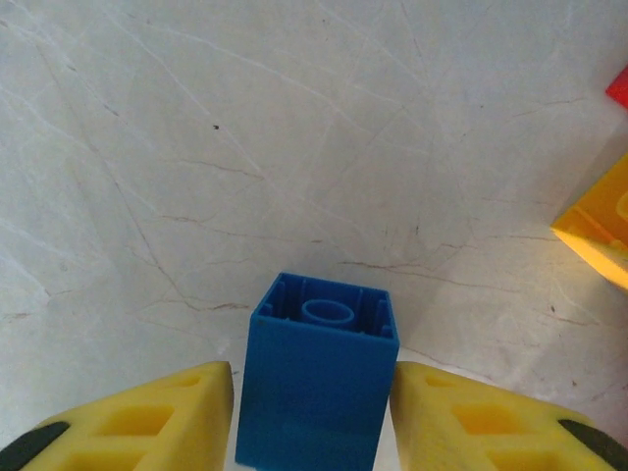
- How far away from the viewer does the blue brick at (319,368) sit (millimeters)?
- 81 mm
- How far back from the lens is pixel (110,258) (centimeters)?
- 11.7 cm
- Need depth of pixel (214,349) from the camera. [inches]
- 4.7 in
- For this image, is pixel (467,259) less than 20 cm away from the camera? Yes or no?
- yes
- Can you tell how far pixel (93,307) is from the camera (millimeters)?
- 121 mm
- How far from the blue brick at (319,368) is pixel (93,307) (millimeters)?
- 81 mm
